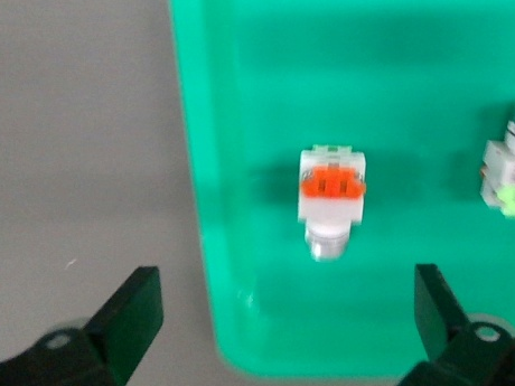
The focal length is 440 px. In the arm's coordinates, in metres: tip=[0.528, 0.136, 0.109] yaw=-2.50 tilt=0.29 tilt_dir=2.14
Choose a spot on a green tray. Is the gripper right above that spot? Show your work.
Green tray: at (374, 5)
Going straight down, the gripper lands at: (300, 188)
Offset right in the image ≈ 0.041 m
Offset up in the image ≈ 0.094 m
Image right, in the arm's axes = (cos(yaw), sin(yaw)) = (cos(-2.50), sin(-2.50)) = (-0.801, -0.598)
Image up, in the arm's axes = (-sin(yaw), cos(yaw)) = (0.598, -0.801)
Move = offset right × image right + offset up × image up = 0.041 × (-0.801, -0.598) + 0.094 × (0.598, -0.801) = (0.023, -0.100) m
Target = tip + move = (0.528, 0.136) + (0.023, -0.100) = (0.551, 0.036) m
Length of the move = √(0.023² + (-0.100)²) = 0.103 m
Lined up (within 0.02 m)? 0.103 ≥ 0.02, so no
